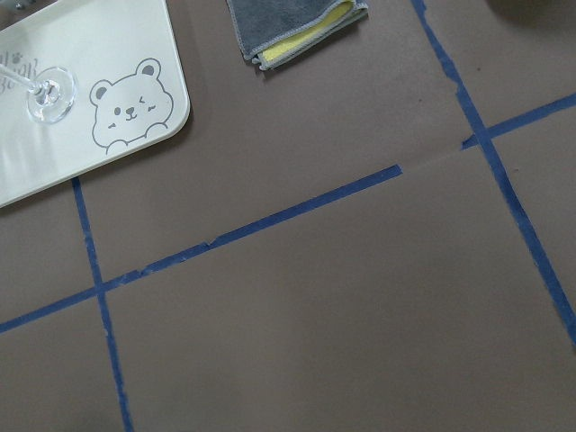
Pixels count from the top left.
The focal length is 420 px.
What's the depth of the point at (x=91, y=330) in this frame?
Roughly 42.6 centimeters.

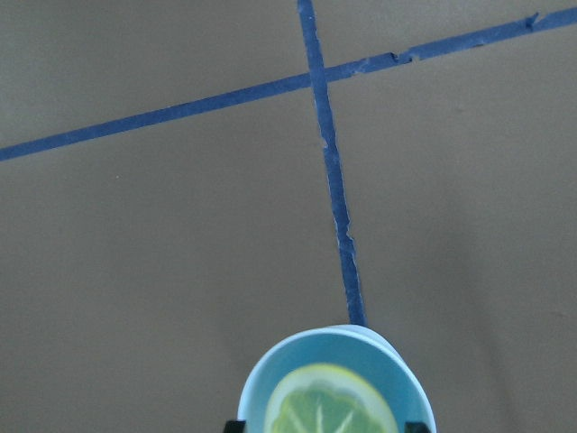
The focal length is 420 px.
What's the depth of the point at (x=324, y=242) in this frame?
Roughly 25.5 centimeters.

